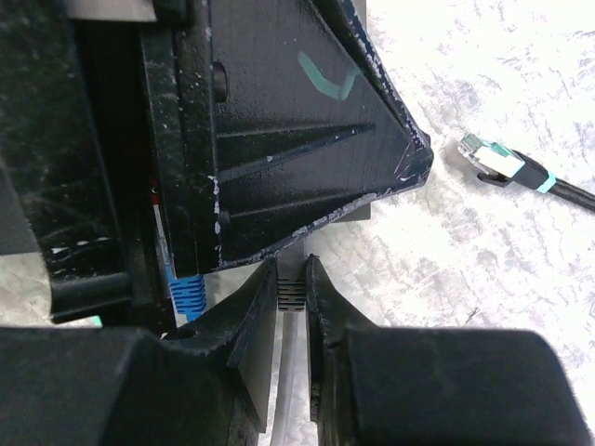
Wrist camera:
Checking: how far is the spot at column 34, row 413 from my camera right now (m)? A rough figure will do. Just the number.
0.03
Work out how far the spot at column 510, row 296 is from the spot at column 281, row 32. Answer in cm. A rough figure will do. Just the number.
17
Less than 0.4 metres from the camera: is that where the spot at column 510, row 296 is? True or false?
true
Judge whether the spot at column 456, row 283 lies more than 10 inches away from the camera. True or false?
false
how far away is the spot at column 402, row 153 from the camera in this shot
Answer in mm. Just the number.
109
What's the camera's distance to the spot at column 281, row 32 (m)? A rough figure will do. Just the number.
0.07
